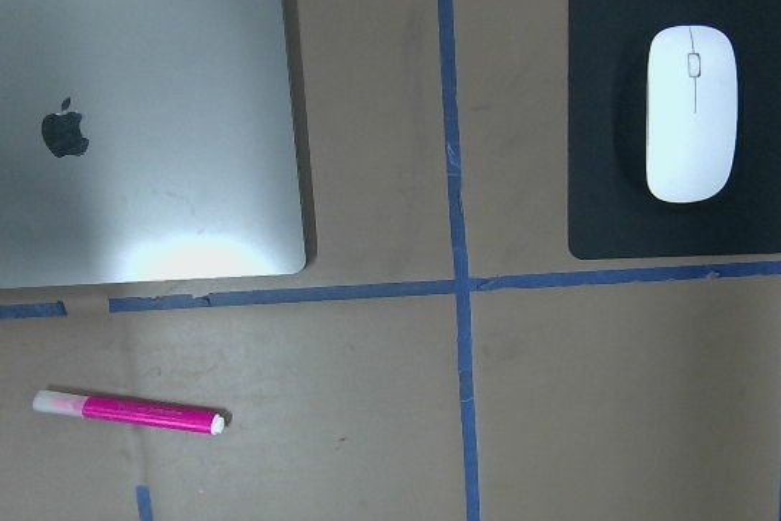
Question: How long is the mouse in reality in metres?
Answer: Estimated 0.110 m.

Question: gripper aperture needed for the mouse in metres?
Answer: Close to 0.058 m.

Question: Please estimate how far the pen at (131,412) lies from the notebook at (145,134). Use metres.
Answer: Approximately 0.191 m.

